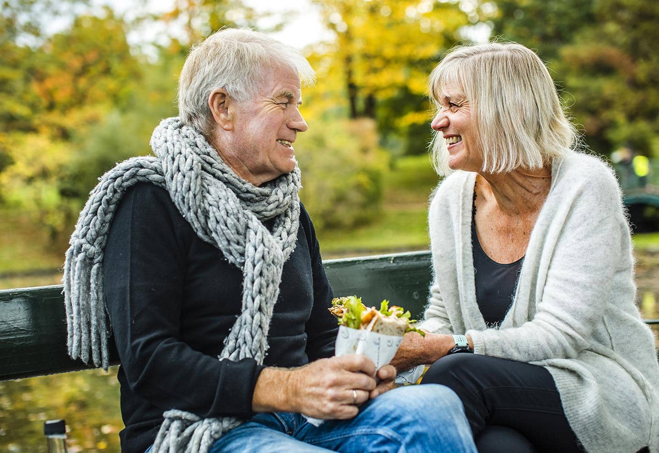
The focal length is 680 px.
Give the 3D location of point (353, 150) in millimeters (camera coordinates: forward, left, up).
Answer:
(15344, -545, 1719)

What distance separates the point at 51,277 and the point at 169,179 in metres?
11.7

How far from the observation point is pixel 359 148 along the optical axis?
16031 mm

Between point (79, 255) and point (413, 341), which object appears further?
point (413, 341)

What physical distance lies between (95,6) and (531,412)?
57.9ft

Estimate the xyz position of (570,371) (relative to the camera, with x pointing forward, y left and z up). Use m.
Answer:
(2.46, -0.88, -0.53)

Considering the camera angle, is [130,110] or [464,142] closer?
[464,142]

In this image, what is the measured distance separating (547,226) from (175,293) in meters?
1.49

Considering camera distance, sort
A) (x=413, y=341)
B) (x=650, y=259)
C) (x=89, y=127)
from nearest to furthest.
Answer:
(x=413, y=341) → (x=650, y=259) → (x=89, y=127)

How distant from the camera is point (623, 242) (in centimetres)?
268

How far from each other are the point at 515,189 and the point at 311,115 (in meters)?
13.2

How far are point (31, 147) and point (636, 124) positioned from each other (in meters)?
15.6

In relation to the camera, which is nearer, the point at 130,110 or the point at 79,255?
the point at 79,255

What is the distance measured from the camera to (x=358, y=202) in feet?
52.0

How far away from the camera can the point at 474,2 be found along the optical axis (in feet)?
66.8

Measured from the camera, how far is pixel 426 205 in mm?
19594

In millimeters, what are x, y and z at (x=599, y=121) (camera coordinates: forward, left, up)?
(19266, -7699, 3005)

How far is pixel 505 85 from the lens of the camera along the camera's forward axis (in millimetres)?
2803

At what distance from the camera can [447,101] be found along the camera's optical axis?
9.62ft

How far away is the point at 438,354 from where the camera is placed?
2.51 m

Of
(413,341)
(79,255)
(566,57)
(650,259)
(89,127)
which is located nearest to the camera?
(79,255)

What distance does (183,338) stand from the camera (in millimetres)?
2146

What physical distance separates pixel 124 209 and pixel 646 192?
1594cm
